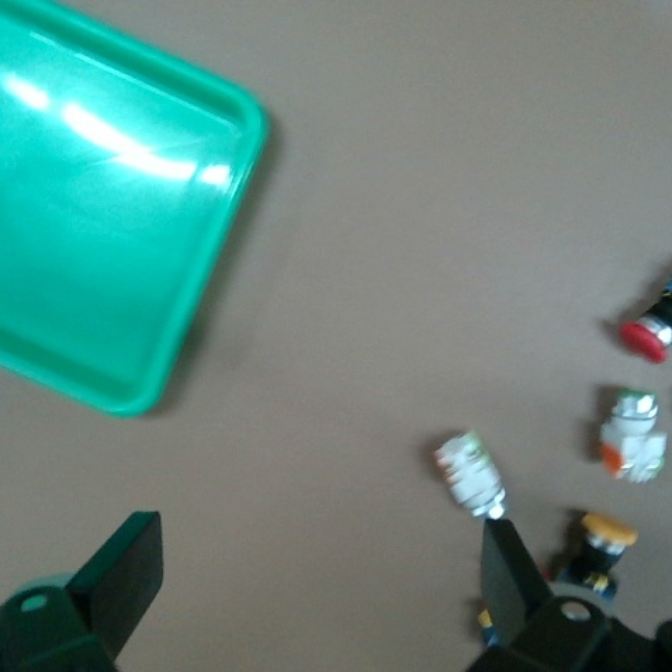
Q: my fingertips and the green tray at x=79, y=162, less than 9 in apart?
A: no
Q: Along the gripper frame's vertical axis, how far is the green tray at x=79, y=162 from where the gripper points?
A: up by 6.9 in
